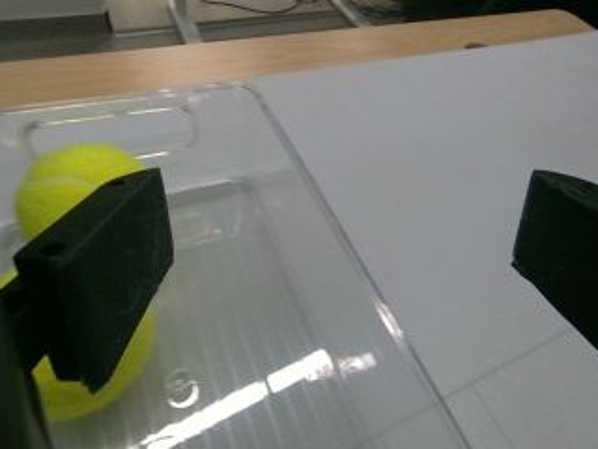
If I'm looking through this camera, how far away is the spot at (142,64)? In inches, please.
15.7 inches.

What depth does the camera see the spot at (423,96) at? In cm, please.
38.5 centimetres.

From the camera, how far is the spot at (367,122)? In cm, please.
34.9 centimetres.

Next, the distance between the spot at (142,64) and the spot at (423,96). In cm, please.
27.3 centimetres.

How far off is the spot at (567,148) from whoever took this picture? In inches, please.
14.3 inches.

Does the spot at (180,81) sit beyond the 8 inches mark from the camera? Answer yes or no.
Yes.

